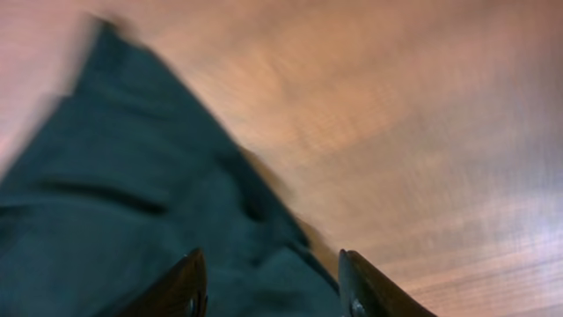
Input: Estimate how far from the lens the spot at (450, 53) is. Answer in cm. A rough figure will do.
Output: 19 cm
Input: I'm wondering how far the spot at (354, 41) is from the spot at (478, 228). Answer in cm. A rough figure will do.
Output: 16 cm
Input: Distance of the spot at (354, 160) relative to the spot at (113, 111), in cm? A rough figure will do.
Output: 22 cm
Input: I'm wondering how far the spot at (450, 53) is from the spot at (62, 249). Answer in cm. A rough figure will do.
Output: 40 cm
Input: Is the spot at (113, 111) nearer to the camera than the spot at (354, 41), or the other way round?
Output: the spot at (354, 41)
Input: What depth would a depth sensor at the camera report for the spot at (478, 228), in cm? A rough figure will do.
Output: 20 cm
